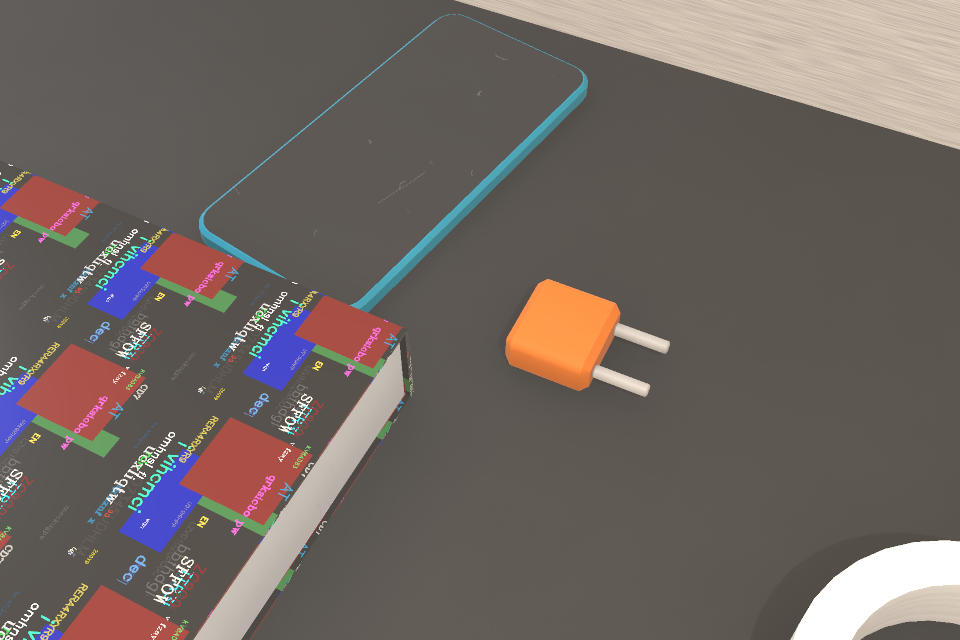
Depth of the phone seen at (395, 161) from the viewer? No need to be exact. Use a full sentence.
The phone seen at (395, 161) appears at a camera distance of 425 mm.
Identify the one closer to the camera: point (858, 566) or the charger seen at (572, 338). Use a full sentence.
Point (858, 566) and the charger seen at (572, 338) differ in depth, and the closer of them is point (858, 566).
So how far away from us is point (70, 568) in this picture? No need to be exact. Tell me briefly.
Measured from the camera, point (70, 568) is 294 mm away.
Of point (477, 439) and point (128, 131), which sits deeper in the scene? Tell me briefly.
For point (477, 439) versus point (128, 131), the deeper object is point (128, 131).
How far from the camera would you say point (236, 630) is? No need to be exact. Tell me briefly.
The image puts point (236, 630) at a depth of 312 mm.
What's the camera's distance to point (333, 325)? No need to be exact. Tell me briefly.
Point (333, 325) has a depth from the camera of 343 mm.
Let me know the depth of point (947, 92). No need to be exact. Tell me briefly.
The depth at point (947, 92) is 655 mm.
